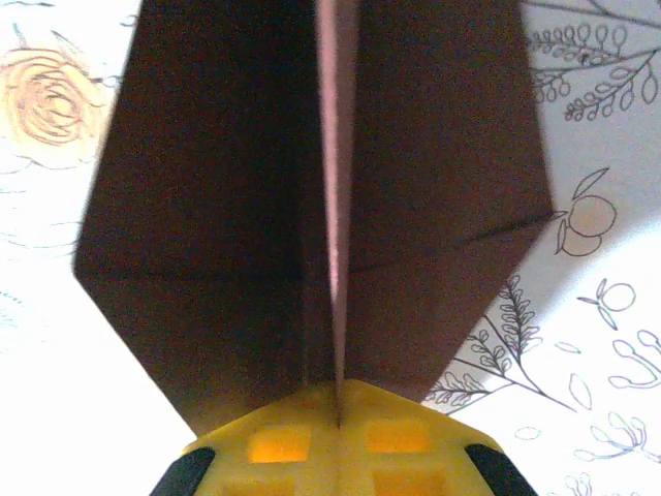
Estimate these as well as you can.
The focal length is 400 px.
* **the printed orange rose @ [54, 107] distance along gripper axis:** 2.5cm.
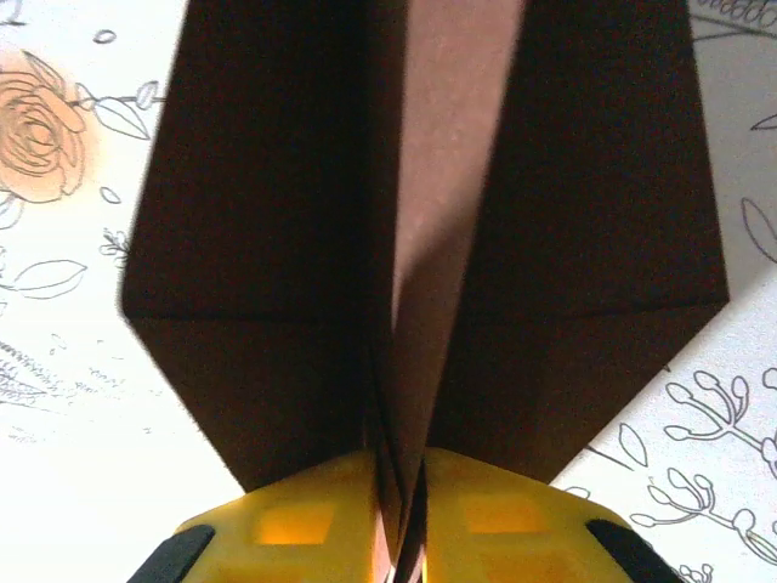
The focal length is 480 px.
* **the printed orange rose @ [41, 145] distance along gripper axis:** 3.2cm.
